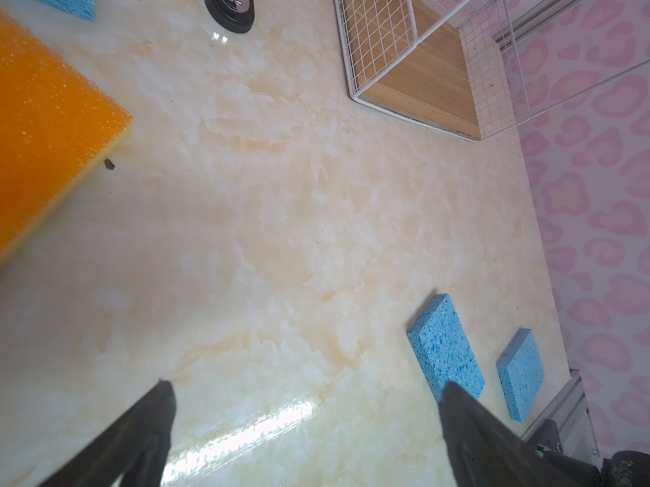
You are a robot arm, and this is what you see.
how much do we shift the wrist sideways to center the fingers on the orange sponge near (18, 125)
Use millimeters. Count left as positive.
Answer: 138
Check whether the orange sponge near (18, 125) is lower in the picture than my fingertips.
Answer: no
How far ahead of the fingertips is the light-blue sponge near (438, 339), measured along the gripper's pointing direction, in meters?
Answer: 0.161
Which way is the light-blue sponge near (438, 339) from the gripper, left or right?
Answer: right
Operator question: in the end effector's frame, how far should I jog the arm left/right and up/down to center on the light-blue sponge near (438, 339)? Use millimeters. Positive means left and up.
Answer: -147, -139
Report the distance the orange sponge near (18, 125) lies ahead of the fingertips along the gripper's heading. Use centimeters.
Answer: 8.5
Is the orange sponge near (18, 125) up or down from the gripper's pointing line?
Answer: up
